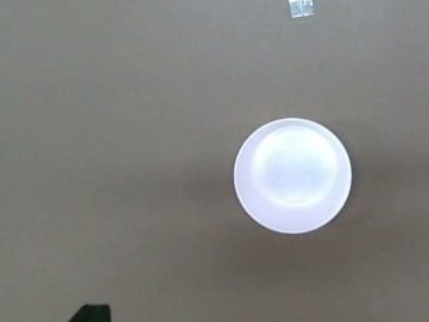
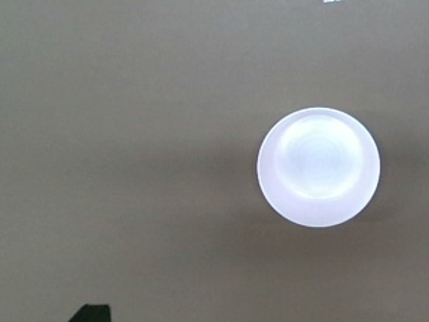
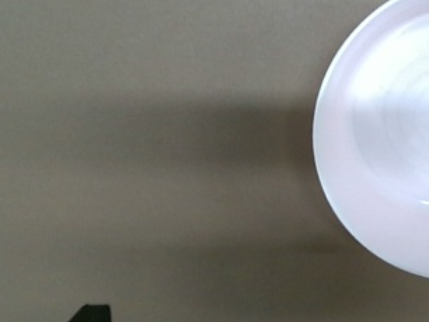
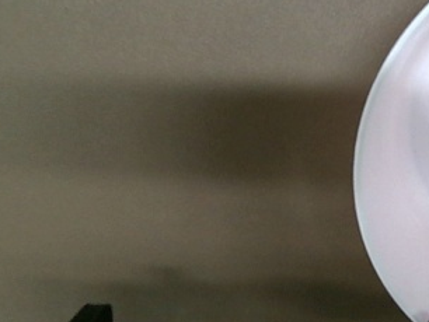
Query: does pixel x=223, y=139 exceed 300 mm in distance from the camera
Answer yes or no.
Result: No.
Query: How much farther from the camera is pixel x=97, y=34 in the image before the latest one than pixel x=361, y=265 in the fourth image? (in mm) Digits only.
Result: 74
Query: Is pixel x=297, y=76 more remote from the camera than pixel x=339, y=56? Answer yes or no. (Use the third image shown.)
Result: Yes.
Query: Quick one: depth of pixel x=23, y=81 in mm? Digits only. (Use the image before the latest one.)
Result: 266
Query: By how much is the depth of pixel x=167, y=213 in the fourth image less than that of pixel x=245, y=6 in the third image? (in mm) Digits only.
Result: 50
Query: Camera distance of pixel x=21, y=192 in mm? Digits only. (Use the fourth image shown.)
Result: 196
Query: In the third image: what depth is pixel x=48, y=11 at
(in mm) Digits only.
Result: 255
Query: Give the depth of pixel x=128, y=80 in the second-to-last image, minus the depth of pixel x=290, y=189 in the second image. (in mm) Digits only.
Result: -312
